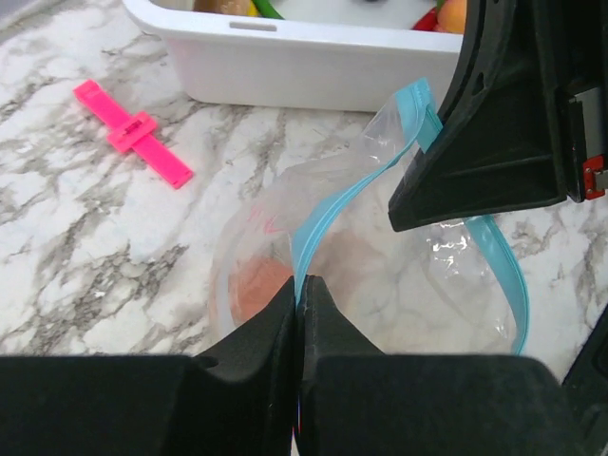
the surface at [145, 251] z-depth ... 41 centimeters
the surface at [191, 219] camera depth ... 43 centimeters
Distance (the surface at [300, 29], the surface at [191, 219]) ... 21 centimeters
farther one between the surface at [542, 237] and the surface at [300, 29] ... the surface at [542, 237]
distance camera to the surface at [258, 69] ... 40 centimeters
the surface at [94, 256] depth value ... 41 centimeters
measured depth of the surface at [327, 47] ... 35 centimeters
